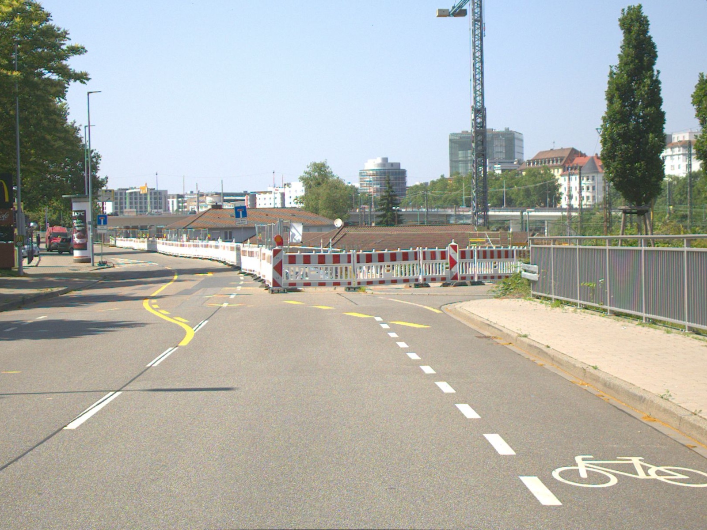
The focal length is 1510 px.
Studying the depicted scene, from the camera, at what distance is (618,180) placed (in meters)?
32.0

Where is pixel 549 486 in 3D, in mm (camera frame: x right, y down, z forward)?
(1209, 1353, 9355)

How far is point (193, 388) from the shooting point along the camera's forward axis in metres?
15.4

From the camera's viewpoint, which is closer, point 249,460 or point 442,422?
point 249,460

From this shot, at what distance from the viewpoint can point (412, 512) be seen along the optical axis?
333 inches

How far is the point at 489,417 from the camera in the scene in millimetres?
12831

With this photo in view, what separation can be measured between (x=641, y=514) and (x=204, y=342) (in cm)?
1424

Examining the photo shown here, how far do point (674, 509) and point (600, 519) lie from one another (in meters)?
0.54

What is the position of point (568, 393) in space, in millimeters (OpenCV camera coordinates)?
(2085, 1242, 14748)

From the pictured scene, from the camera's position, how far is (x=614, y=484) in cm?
959

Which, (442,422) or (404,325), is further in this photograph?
(404,325)

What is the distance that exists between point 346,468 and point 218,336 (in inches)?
529

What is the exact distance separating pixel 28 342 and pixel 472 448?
44.8ft

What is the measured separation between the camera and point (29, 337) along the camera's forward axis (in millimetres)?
24279

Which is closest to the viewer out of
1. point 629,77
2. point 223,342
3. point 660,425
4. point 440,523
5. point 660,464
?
point 440,523

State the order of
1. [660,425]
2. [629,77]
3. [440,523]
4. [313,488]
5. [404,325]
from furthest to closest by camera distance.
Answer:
[629,77] → [404,325] → [660,425] → [313,488] → [440,523]

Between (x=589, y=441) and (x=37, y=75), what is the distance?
183 ft

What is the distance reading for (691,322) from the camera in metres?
20.7

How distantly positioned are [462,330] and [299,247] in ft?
77.5

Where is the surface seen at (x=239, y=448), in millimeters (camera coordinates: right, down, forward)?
(-826, 1327, 10996)

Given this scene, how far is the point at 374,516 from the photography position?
837 cm

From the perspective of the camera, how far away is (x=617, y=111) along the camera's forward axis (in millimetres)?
31828

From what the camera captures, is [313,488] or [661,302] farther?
[661,302]
